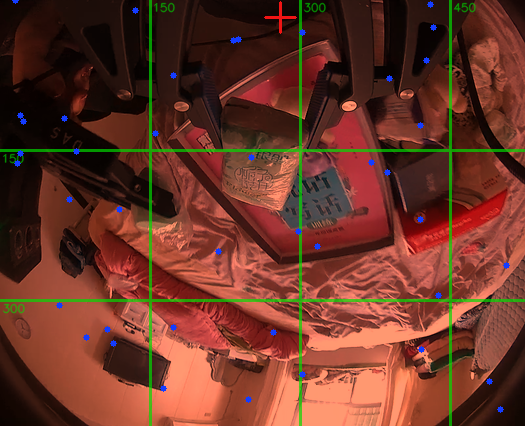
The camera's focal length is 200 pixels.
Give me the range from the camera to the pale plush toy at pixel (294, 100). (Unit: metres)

0.163 metres

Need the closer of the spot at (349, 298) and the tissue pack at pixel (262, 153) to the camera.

The tissue pack at pixel (262, 153)

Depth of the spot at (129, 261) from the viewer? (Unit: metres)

0.617 metres

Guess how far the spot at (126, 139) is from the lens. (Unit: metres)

0.910 metres

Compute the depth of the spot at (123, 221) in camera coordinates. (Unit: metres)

0.504 metres

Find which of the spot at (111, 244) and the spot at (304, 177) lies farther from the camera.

The spot at (111, 244)

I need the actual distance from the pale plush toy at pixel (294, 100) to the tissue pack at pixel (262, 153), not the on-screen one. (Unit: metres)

0.090 metres

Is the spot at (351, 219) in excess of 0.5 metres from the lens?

No

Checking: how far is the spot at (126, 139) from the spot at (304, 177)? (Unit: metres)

1.097 metres

